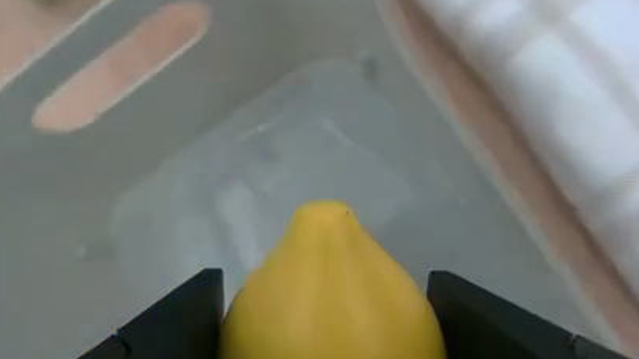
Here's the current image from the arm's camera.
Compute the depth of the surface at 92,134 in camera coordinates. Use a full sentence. Along the camera's viewing axis, the surface at 92,134 is 14.2 centimeters out.
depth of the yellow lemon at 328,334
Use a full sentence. The yellow lemon at 328,334 has a depth from the camera of 7.7 centimeters.
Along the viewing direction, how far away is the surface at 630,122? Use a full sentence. By my estimate, the surface at 630,122 is 13.8 centimeters from the camera.
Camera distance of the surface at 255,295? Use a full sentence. By my estimate, the surface at 255,295 is 8.5 centimeters from the camera.
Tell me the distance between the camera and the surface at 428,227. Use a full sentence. The depth of the surface at 428,227 is 15.9 centimeters.
